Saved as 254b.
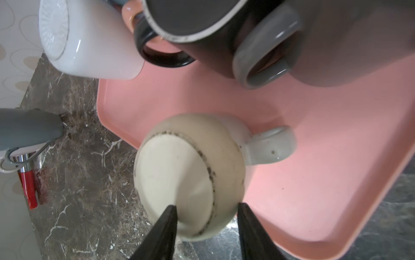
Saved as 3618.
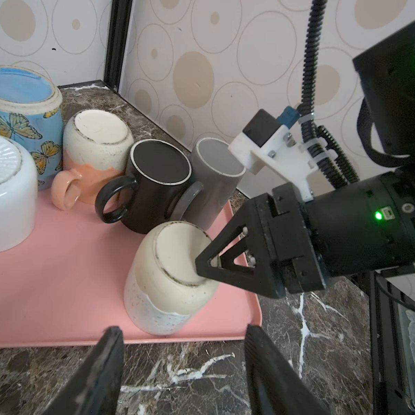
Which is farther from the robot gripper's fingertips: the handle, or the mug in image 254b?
the handle
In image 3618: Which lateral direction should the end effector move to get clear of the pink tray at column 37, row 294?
right
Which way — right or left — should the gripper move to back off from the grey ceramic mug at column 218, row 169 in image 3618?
left
